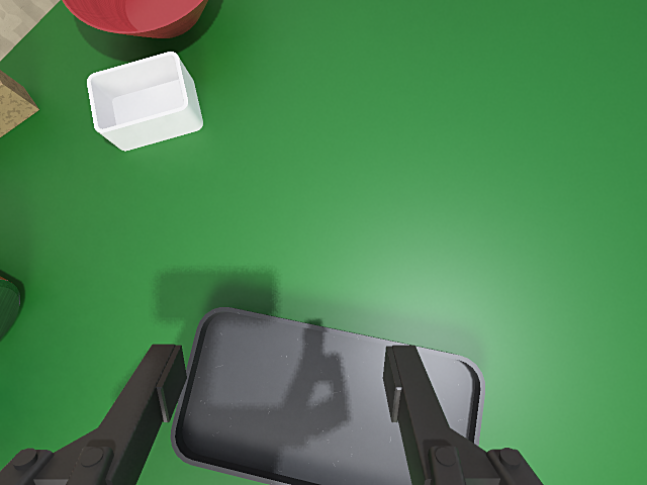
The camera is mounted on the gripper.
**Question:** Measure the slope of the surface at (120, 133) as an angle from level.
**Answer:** About 89°.

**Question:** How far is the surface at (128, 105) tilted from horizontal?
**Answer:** About 0°.

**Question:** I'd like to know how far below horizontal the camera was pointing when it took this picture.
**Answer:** About 78°.

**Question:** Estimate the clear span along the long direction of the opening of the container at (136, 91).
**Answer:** About 0.069 metres.

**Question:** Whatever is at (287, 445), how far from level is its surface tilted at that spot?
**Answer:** About 0°.

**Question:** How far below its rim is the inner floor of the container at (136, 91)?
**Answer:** About 0.030 metres.

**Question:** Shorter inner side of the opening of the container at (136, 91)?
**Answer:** About 0.047 metres.

